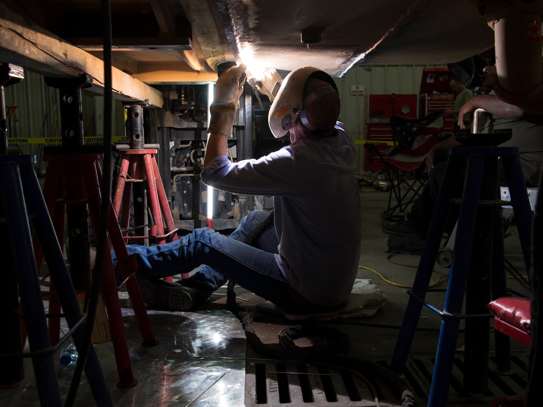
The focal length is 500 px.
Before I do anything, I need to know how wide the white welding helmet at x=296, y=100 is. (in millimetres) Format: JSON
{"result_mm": 228}
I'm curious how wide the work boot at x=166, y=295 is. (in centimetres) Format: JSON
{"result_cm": 10.7}
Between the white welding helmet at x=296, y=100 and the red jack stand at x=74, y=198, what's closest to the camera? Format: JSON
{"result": "red jack stand"}
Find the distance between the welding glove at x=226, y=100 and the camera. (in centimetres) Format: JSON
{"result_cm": 183.2}
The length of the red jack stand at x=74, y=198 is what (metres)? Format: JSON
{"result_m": 0.922}
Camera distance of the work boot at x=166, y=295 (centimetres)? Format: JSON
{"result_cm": 193.3}
